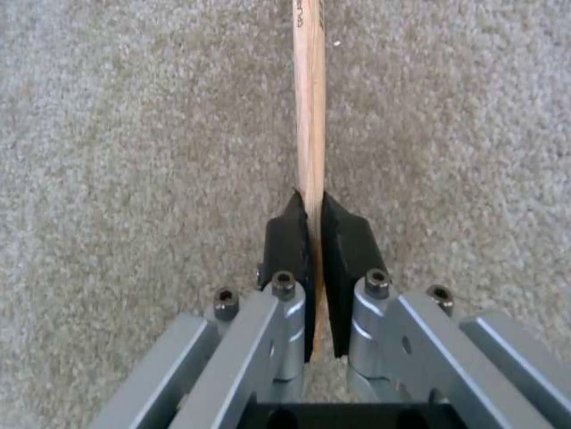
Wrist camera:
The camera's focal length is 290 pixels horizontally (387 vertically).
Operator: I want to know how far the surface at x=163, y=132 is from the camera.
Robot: 151 millimeters
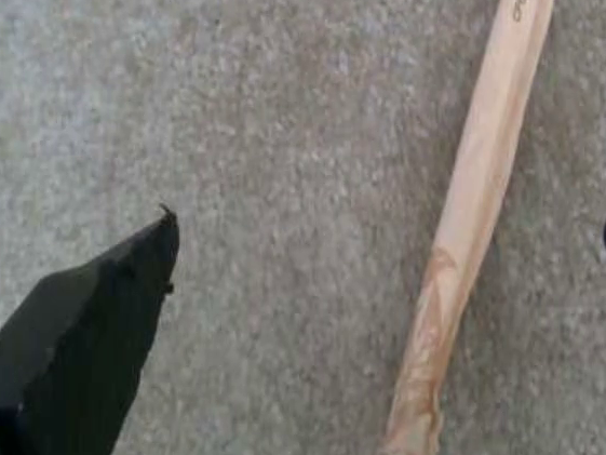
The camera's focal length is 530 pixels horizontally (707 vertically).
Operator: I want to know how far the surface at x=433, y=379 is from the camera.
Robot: 149 millimeters
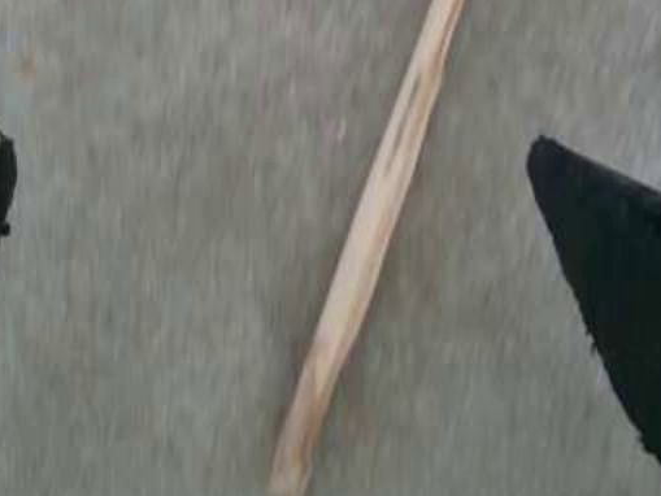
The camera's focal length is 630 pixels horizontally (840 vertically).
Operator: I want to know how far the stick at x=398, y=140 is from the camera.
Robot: 275 millimeters
